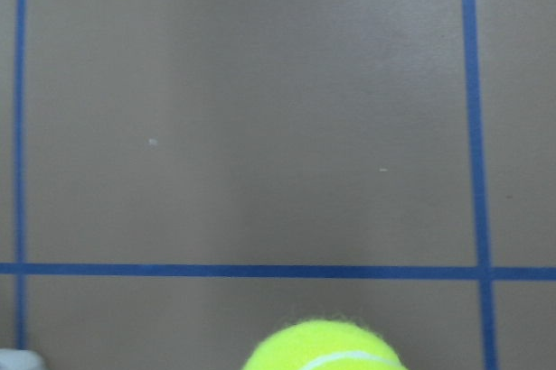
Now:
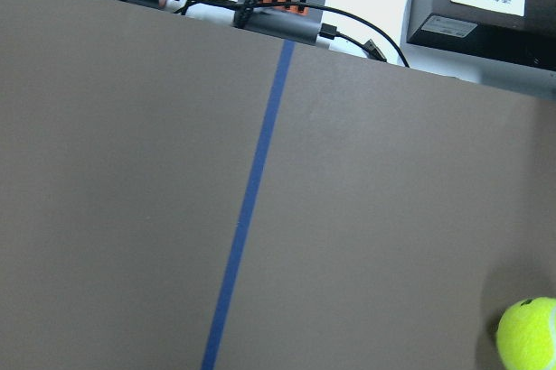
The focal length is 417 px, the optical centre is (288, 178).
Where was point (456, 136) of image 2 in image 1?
out of view
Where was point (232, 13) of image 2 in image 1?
out of view
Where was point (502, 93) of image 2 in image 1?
out of view
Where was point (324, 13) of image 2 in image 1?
out of view
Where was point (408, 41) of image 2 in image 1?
out of view
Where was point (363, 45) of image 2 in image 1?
out of view
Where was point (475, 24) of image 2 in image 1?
out of view
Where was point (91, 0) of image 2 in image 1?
out of view
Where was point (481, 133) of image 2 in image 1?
out of view
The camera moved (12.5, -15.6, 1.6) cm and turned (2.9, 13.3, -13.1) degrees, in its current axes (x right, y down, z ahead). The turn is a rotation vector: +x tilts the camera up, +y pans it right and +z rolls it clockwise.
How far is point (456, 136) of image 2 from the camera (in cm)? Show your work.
Match in image 1: out of view, so can't triangulate
Depth ≈ 37.2 cm
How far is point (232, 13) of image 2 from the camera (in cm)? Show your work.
Match in image 1: out of view, so can't triangulate
Depth ≈ 44.5 cm
